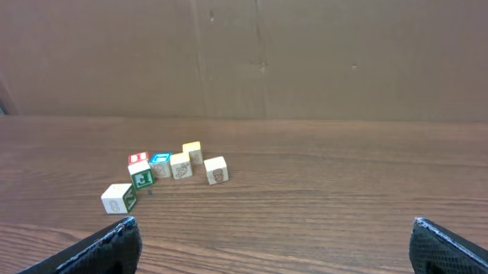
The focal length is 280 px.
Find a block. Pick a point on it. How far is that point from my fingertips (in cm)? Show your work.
Where the fingertips would meet: pixel (272, 233), depth ≈ 9.5 cm
Block: pixel (119, 199), depth ≈ 37.8 cm
Ahead = object depth − fingertip depth = 37.8 − 9.5 = 28.3 cm
Right of the fingertips ≈ -21.0 cm
Down from the fingertips ≈ 5.9 cm
Distance = √(ahead² + right² + down²) = √(28.3² + (-21.0)² + 5.9²) = 35.7 cm
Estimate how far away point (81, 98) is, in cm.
76.1
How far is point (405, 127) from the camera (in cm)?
56.7
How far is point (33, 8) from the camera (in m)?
0.670
